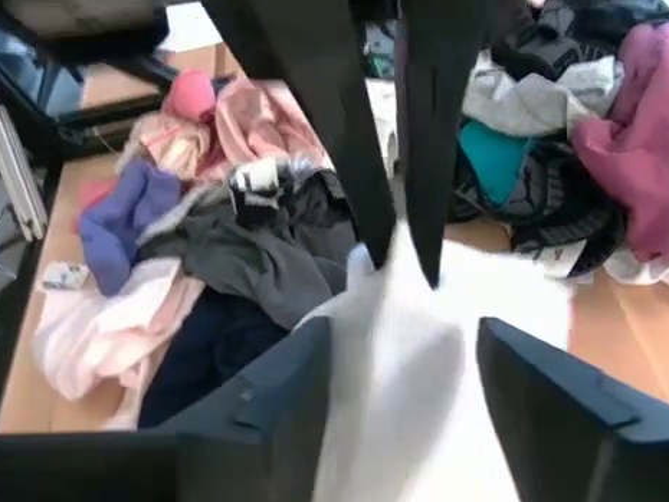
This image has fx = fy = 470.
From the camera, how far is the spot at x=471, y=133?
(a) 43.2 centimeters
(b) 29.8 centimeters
(a)
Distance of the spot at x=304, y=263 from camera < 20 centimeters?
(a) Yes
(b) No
(b)
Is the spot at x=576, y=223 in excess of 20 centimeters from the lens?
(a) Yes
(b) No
(a)
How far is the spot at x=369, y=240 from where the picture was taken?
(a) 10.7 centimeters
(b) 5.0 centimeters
(a)
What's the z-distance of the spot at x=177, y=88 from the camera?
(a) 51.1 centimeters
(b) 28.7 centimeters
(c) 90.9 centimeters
(a)
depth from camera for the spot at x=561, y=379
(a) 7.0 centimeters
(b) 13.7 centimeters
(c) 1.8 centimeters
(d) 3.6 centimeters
(a)
